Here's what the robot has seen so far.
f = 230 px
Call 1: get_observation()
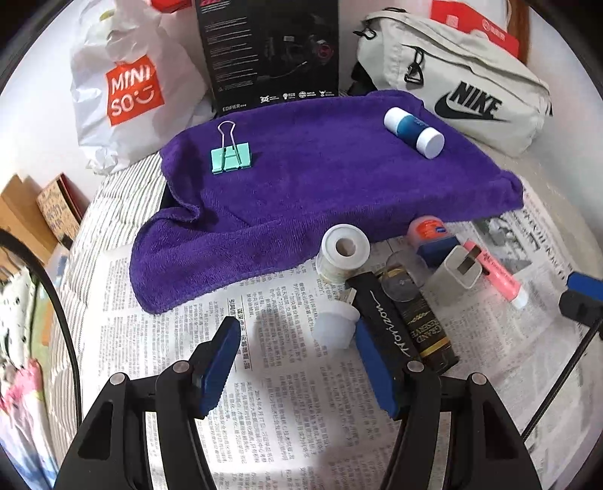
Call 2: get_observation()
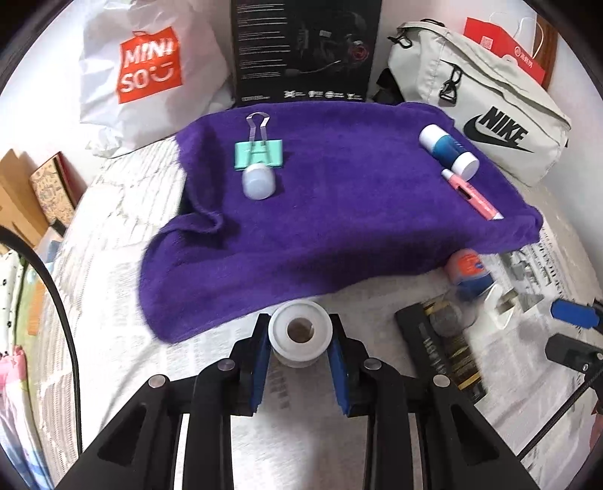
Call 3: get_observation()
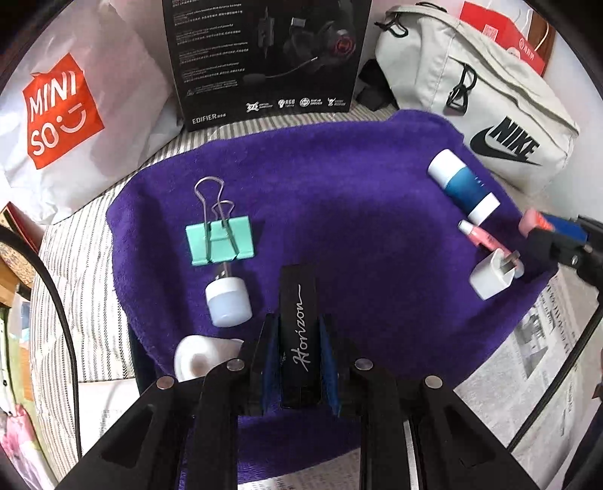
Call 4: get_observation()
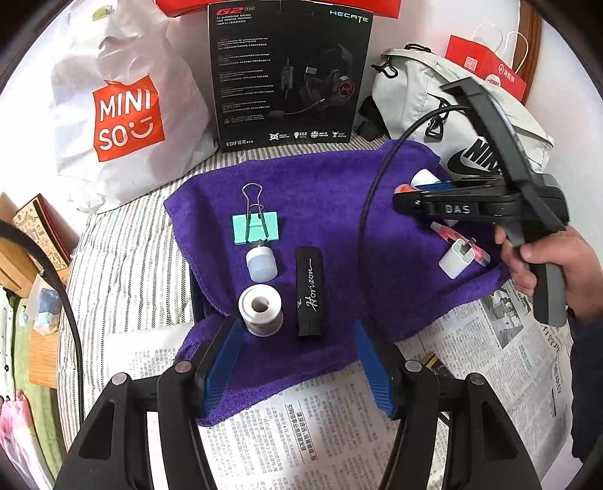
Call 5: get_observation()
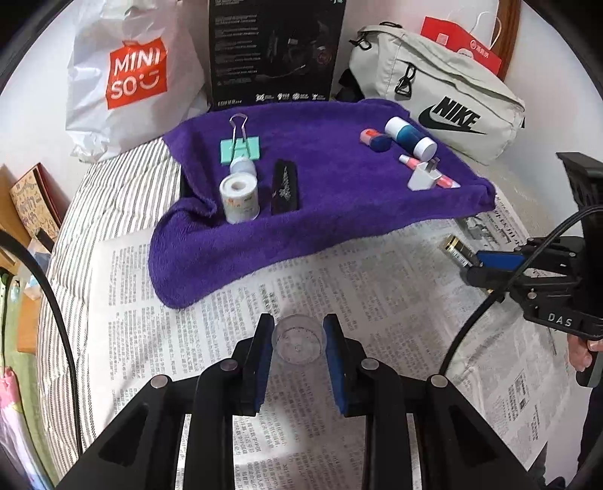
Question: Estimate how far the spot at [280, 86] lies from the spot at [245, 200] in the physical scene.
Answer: 28.8 cm.

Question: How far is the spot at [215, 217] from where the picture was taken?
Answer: 17.1 cm.

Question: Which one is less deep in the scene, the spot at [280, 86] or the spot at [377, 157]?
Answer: The spot at [377, 157].

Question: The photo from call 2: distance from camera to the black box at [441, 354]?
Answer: 11.1 cm.

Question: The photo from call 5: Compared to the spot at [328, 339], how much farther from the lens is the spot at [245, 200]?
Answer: 6.3 cm.

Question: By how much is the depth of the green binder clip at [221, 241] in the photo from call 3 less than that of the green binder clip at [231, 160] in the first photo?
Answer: 7.9 cm.

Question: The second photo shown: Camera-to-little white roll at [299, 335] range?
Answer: 10.7 cm.

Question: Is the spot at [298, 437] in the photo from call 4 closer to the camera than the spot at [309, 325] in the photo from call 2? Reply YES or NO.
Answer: NO.

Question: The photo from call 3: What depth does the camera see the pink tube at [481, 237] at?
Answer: 15.5 cm.

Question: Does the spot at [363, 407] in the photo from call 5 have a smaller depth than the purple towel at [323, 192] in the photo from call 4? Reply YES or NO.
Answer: YES.

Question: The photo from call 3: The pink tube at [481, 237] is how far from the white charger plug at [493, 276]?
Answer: 4.8 cm.

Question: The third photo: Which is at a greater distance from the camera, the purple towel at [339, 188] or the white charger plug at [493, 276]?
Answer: The purple towel.

